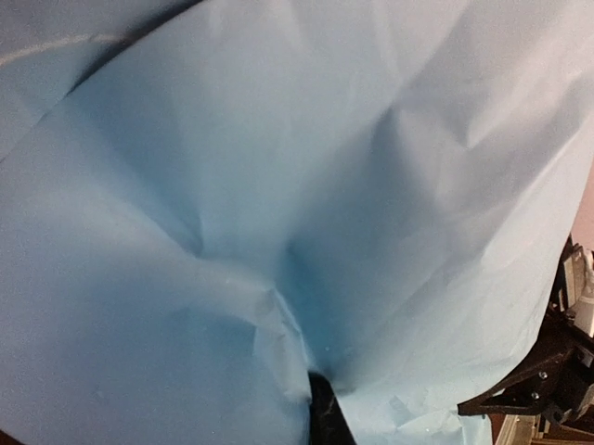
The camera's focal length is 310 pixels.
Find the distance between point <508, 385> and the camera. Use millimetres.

approx. 157 mm

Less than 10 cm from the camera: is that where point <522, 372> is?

no

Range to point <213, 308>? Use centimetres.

approx. 7.9 cm

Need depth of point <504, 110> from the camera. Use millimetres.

approx. 103 mm

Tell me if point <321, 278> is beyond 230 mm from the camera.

no

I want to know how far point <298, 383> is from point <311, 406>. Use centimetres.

approx. 0.8 cm

